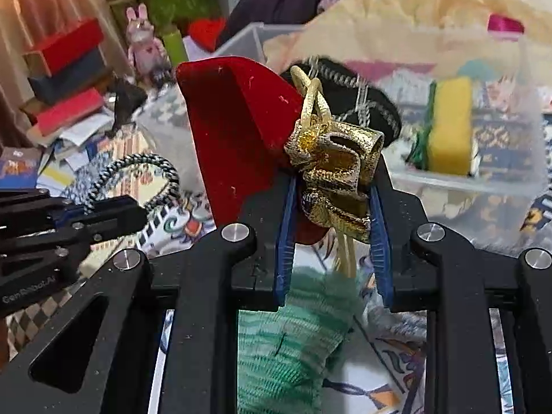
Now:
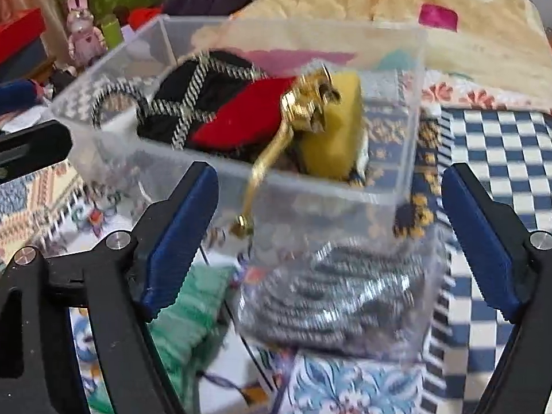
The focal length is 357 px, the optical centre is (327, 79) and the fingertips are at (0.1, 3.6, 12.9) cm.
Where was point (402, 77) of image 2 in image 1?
[487, 87]
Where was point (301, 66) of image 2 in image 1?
[387, 77]
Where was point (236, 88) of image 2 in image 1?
[345, 95]
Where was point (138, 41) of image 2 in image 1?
[234, 47]
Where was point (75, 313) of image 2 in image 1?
[168, 316]
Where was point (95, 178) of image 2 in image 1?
[190, 187]
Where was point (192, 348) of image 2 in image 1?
[328, 355]
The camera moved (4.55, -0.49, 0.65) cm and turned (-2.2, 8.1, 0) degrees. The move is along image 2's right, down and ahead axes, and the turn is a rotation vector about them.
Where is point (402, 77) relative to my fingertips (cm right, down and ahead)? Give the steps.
Same point in image 1: (487, 87)
Lens distortion: too large to triangulate
Estimated depth ≈ 28.7 cm
Right of the camera ≈ 6.2 cm
Down from the camera ≈ -0.2 cm
From the fingertips = (right, down, depth) - fingertips = (6.2, -0.2, 28.7) - (0.1, 3.6, 12.9) = (6.1, -3.8, 15.8) cm
Between the fingers? no
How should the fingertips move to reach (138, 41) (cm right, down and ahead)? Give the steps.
Same point in image 1: (234, 47)
Lens distortion: too large to triangulate
Estimated depth ≈ 29.6 cm
Right of the camera ≈ -17.5 cm
Down from the camera ≈ -3.6 cm
From the fingertips = (right, down, depth) - fingertips = (-17.5, -3.6, 29.6) - (0.1, 3.6, 12.9) = (-17.6, -7.2, 16.7) cm
Between the fingers? no
